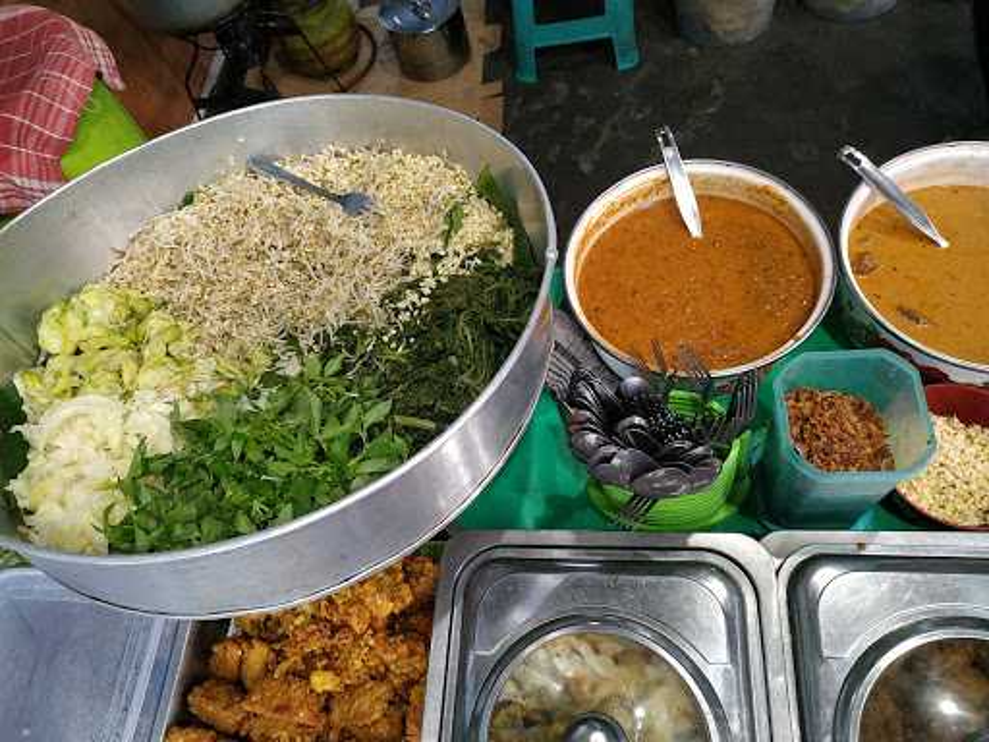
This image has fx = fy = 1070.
Compared to 10 centimeters, is the stainless steel pot near x=707, y=186 wider? (yes/no) Answer: yes
Find the depth of the stainless steel pot near x=707, y=186. I need it in cm. Answer: 106 centimeters
To pick up the plastic container near x=845, y=487, how wide is it across? I need it in cm. Answer: 13 centimeters
Planning a pinch grasp on the green plastic basket near x=680, y=505: how wide is it? I need it in cm. Answer: 13 centimeters
Please determine how far apart the stainless steel pot near x=707, y=186 and the metal serving spoon near x=300, y=182 are. I need it in cm. Answer: 40 centimeters
What's the distance to the metal serving spoon near x=300, y=182 from the camera position? I need it in cm. Answer: 98 centimeters
